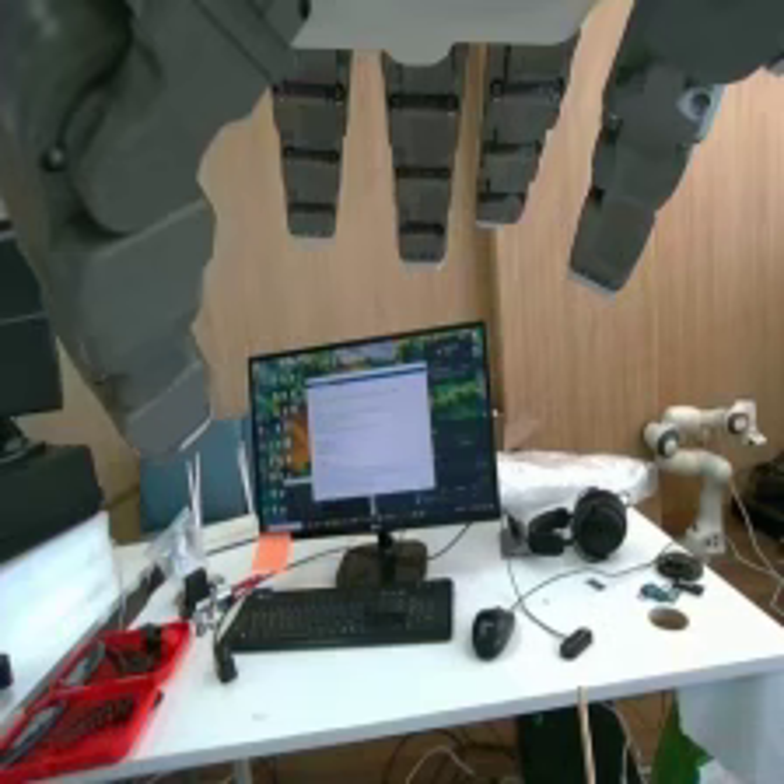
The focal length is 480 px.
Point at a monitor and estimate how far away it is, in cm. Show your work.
Location: (372, 432)
Opposite edges: (257, 463), (490, 446)
Size in the image = √((490 − 257)² + (463 − 446)²) = 234 px
Physical size ≈ 53.6 cm
Distance = focal length × physical size / size in the image = 480 × 53.6 / 234 = 109.9 cm
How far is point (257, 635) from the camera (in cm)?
91.6
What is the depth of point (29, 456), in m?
1.13
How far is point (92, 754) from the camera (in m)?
0.69
